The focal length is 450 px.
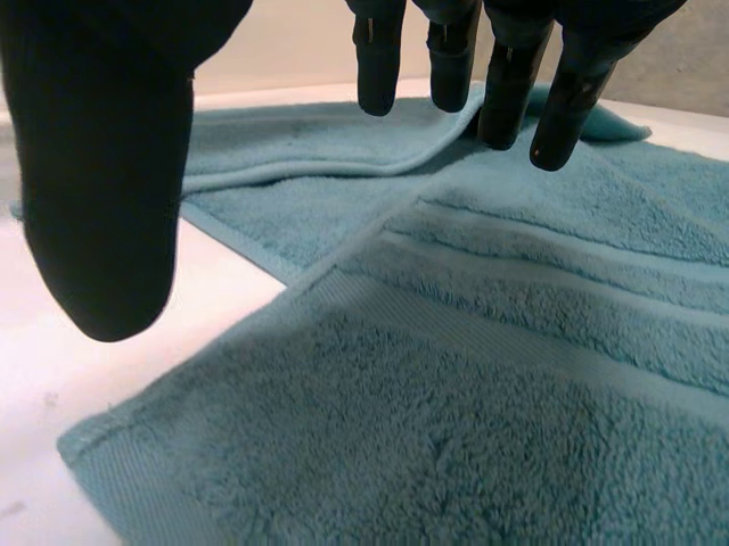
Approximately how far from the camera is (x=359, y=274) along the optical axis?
0.534 ft

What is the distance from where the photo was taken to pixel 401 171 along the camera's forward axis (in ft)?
0.855

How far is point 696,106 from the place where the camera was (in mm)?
605

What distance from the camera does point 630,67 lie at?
0.650 metres

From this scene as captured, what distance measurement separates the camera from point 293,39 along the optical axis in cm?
65.4

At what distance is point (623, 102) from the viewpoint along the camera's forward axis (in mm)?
664

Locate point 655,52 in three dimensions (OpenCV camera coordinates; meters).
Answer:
(0.413, -0.303, 0.622)

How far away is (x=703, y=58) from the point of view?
1.921ft

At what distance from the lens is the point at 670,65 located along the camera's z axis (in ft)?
2.014

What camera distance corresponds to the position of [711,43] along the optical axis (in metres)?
0.575
